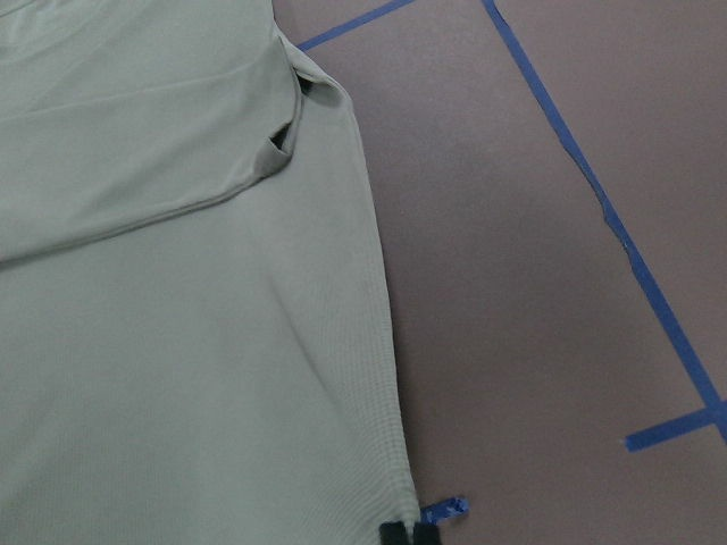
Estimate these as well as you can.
Is pixel x=565, y=150 more distant from the camera than 60 centimetres? True or false? False.
How far is pixel x=302, y=164 from where the picture was taken? Roughly 42.9 centimetres from the viewpoint.
Pick the farther one: pixel x=389, y=139 or pixel x=654, y=361. Pixel x=389, y=139 is deeper.
Depth of pixel x=654, y=309 from the viewer? Close to 34.0 centimetres.
Quick one: depth of pixel x=120, y=262? Looks like 43.7 centimetres.
For this image, determine the depth of pixel x=631, y=319. Approximately 34.1 centimetres.
